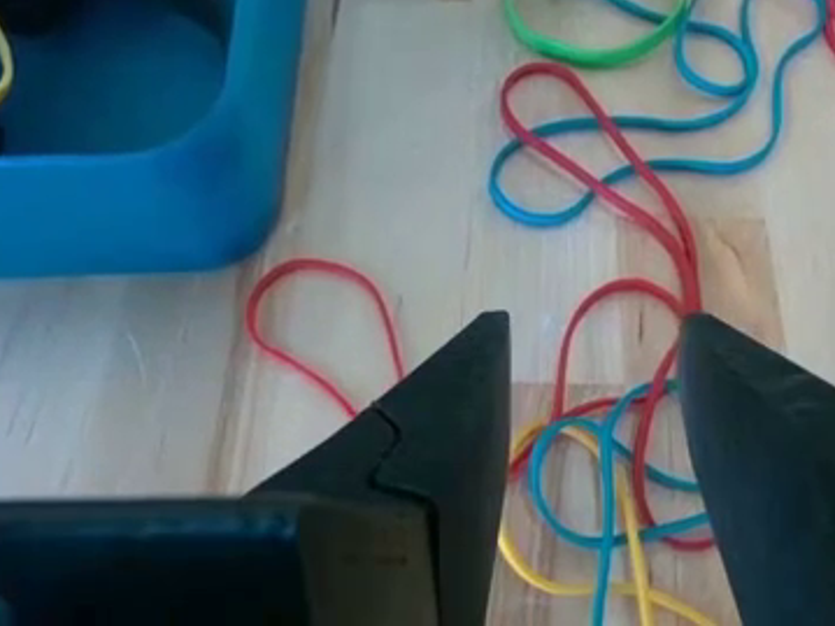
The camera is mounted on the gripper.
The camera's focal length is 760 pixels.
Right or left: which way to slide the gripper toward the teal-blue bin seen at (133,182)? left
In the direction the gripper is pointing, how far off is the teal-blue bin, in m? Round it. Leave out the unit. 0.04
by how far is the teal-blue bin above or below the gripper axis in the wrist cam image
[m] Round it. 0.01 up
